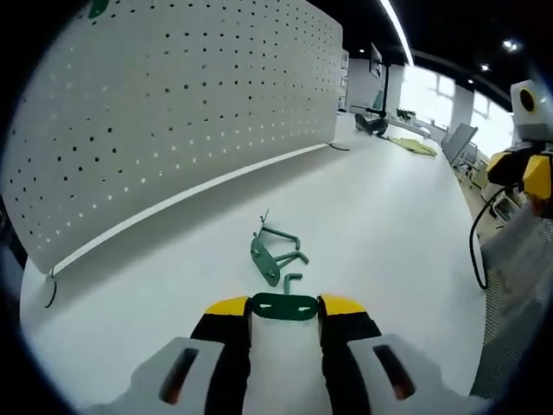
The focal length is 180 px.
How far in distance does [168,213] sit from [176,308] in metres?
0.136

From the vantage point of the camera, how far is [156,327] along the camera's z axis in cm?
9.6

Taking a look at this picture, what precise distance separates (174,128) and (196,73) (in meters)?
0.078

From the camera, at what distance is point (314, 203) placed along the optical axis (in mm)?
239

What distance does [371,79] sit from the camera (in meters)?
3.640

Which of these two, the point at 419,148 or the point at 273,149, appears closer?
the point at 273,149

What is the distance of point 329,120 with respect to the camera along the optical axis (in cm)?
43.0

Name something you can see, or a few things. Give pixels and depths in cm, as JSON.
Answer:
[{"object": "white pegboard", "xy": [173, 112], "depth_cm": 17.2}, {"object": "flat green mounting plate", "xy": [283, 306], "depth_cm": 11.2}, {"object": "white desk", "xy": [380, 216], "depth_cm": 22.1}]

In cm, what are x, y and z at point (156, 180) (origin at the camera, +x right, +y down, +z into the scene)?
(-16.3, -4.1, 19.7)

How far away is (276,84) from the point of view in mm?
259

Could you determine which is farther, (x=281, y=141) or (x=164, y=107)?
(x=281, y=141)

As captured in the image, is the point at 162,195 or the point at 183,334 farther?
the point at 162,195

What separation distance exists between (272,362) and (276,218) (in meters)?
0.152

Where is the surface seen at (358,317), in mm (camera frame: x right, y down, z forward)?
(35, 49, 69)

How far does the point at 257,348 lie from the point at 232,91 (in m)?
0.295

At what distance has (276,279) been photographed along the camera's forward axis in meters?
0.135

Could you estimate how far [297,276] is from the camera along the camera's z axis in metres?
0.147

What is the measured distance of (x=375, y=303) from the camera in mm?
125
